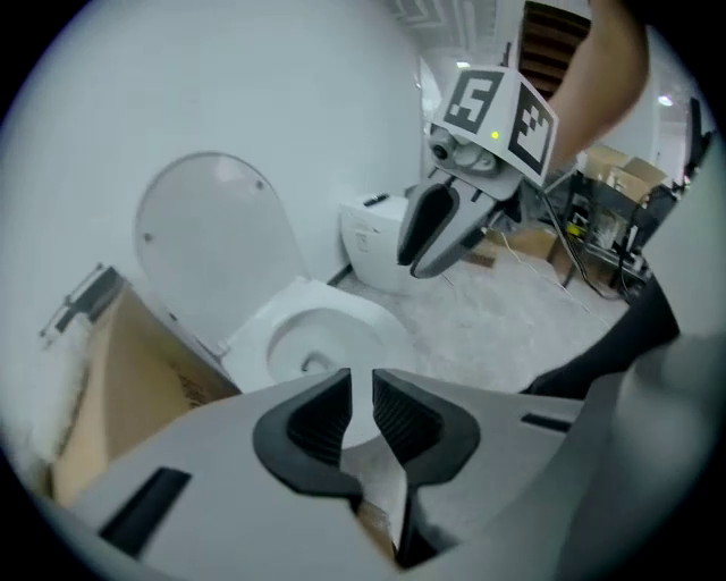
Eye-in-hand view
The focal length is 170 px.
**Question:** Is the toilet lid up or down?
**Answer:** The toilet lid is up.

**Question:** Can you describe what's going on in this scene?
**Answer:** A gripper with black-tipped fingers is pointed at a white toilet against a pale wall. A second gripper, carrying a cube with black-and-white markers, is held nearby by someone's arm. Cardboard boxes and a cluttered cart or rack can be seen around the room.

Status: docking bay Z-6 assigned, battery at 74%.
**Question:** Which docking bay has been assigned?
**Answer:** Docking bay Z-6.

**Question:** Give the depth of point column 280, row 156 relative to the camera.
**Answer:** About 570 mm from the camera.

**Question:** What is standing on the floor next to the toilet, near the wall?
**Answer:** A white bin-like container with a small dark object on top stands next to the toilet.

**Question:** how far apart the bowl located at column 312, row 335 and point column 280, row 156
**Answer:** ~732 mm

